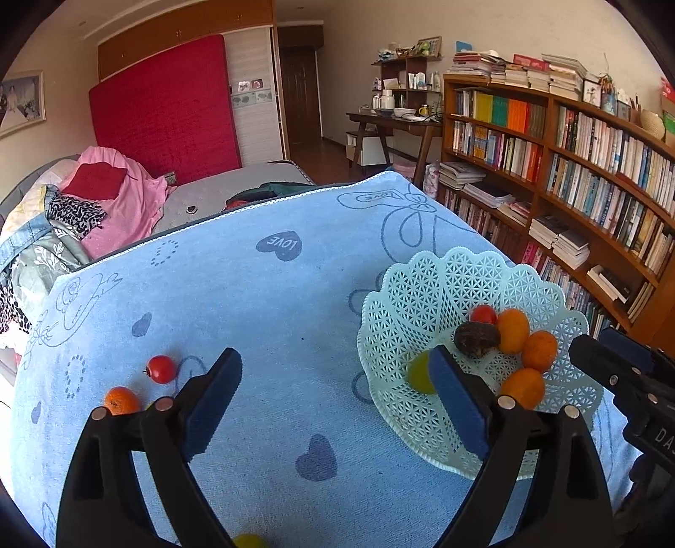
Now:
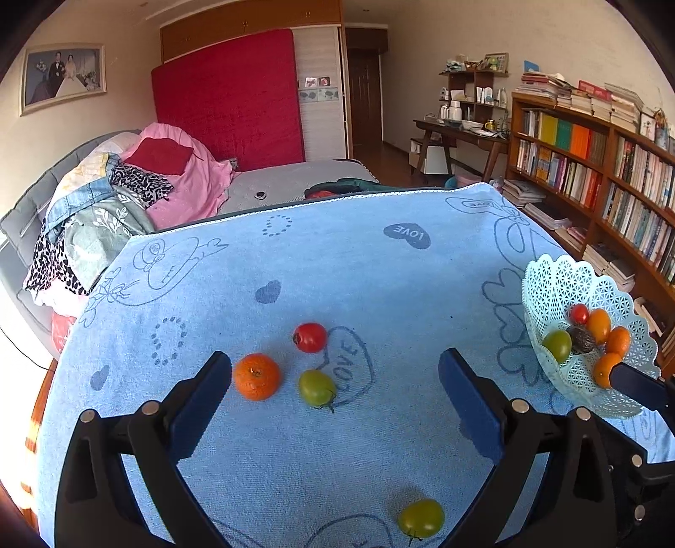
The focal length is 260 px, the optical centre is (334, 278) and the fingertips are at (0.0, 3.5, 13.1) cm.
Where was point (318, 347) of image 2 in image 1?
[167, 378]
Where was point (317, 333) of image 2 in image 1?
[163, 365]
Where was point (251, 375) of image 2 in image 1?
[111, 407]
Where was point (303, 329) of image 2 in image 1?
[151, 363]
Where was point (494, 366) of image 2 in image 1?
[347, 394]
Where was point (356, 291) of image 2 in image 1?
[213, 318]
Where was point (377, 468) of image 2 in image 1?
[212, 496]
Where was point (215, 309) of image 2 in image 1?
[103, 346]
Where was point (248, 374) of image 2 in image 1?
[110, 405]
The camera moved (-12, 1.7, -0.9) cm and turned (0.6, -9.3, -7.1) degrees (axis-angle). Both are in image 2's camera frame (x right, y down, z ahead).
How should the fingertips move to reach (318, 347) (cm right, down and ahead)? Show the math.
Match in image 1: (167, 378)
Lens distortion: too large to triangulate
Depth ≈ 22.4 cm
Right of the camera ≈ -1.5 cm
Down from the camera ≈ 6.1 cm
From the fingertips = (right, down, depth) − fingertips = (-1.5, 6.1, 22.4) − (0.0, 3.5, 13.1) = (-1.5, 2.6, 9.3) cm
Between the fingers? no
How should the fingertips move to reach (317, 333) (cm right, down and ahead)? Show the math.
Match in image 1: (163, 365)
Lens distortion: too large to triangulate
Depth ≈ 22.5 cm
Right of the camera = (x − centre x) × depth ÷ focal length = (317 − 334) × 22.5 ÷ 260 = -1.5 cm
Down from the camera = (y − centre y) × depth ÷ focal length = (333 − 278) × 22.5 ÷ 260 = 4.8 cm
From the fingertips = (right, down, depth) − fingertips = (-1.5, 4.8, 22.5) − (0.0, 3.5, 13.1) = (-1.5, 1.3, 9.4) cm
Between the fingers? no
